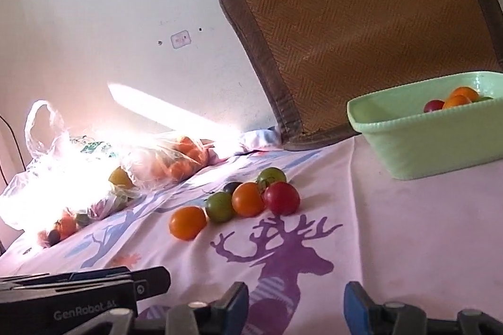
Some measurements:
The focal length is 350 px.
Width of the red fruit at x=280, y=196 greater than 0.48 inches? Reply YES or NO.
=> YES
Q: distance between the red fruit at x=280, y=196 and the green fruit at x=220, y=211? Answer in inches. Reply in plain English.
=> Around 2.5 inches, point to point.
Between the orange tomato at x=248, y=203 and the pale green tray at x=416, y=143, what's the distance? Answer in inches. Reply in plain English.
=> Estimated: 5.8 inches.
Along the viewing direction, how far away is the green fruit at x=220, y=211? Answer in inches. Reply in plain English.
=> The camera is 12.2 inches from the green fruit at x=220, y=211.
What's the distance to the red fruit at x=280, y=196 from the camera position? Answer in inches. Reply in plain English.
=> Around 11.1 inches.
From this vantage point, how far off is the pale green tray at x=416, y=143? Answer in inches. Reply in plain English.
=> 9.8 inches or so.
